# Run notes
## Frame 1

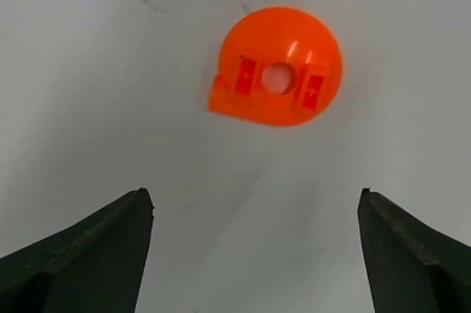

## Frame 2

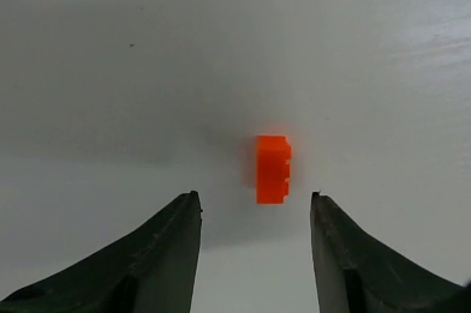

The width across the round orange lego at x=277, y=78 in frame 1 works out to 4.6 cm.
